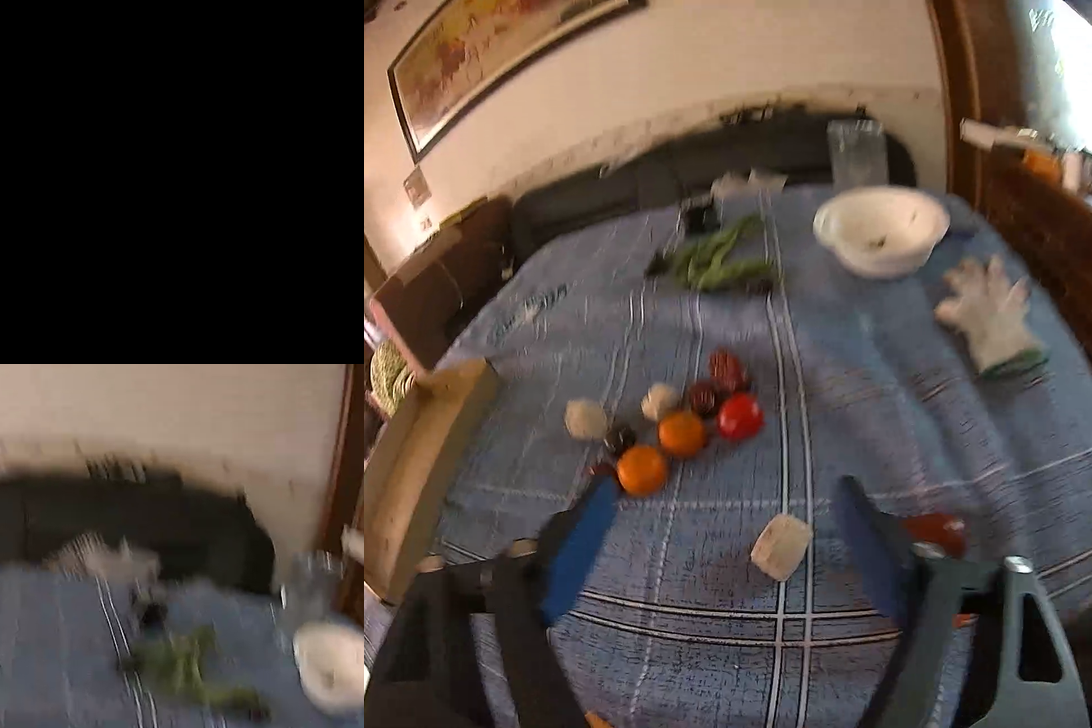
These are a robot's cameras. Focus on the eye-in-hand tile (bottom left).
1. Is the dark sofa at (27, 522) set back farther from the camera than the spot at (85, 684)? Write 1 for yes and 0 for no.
1
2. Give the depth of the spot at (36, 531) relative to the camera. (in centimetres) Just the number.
132.1
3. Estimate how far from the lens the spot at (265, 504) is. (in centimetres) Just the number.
173.6
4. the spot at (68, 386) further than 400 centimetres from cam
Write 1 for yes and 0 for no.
0
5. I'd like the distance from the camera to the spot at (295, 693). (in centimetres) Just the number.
50.6
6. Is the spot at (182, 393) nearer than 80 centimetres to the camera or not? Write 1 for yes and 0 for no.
0
